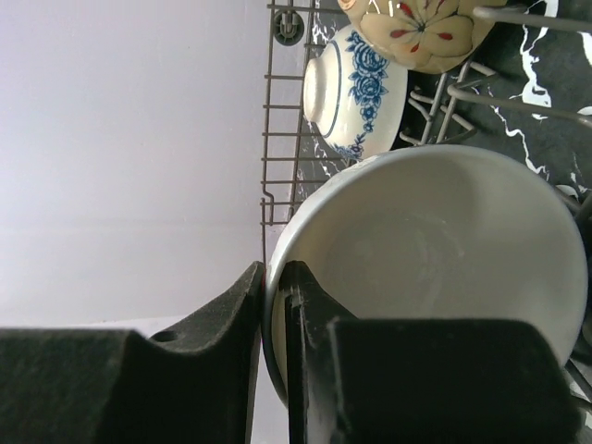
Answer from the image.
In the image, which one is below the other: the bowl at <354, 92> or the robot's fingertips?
The robot's fingertips.
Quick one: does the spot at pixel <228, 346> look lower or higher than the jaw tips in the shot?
Lower.
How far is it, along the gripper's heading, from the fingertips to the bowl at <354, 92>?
About 6 inches.
